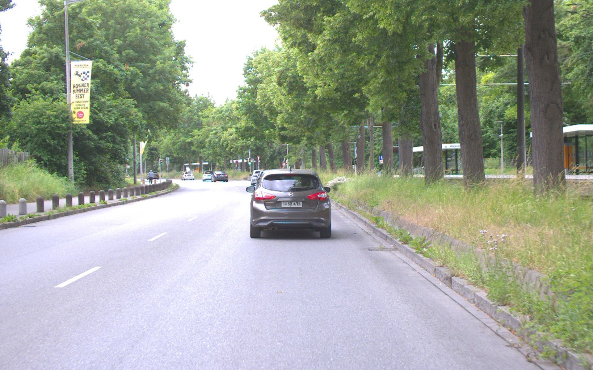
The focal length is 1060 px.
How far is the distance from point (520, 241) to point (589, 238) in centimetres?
85

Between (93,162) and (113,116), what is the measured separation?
10.1 feet

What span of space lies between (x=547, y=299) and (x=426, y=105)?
27.9 m

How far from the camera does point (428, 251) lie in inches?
670

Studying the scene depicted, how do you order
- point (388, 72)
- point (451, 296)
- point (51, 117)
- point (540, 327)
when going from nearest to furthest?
point (540, 327) → point (451, 296) → point (388, 72) → point (51, 117)

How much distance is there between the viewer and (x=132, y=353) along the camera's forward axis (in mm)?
8651

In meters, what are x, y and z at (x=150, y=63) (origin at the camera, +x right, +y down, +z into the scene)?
(-10.70, -8.70, 78.82)

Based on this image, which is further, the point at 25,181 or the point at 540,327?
the point at 25,181

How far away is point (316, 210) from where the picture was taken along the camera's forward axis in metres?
21.9

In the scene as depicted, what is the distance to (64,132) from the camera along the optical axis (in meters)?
59.9

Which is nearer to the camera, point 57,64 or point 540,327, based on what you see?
point 540,327

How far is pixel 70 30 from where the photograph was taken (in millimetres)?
66718

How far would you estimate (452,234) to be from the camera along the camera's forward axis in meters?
17.5

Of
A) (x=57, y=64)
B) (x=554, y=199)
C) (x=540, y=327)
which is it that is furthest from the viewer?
(x=57, y=64)

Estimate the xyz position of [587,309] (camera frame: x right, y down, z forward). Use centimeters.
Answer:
(228, 99, 823)

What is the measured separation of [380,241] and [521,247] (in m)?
10.0

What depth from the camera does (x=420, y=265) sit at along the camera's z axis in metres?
16.6

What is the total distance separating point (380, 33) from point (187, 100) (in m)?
54.7

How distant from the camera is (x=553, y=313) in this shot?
8981mm

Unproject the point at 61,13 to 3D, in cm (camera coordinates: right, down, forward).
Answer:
(-1488, -1066, 6750)

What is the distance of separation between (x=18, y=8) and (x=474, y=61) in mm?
23752

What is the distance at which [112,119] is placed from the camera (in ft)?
209

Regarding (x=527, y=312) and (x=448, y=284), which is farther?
(x=448, y=284)
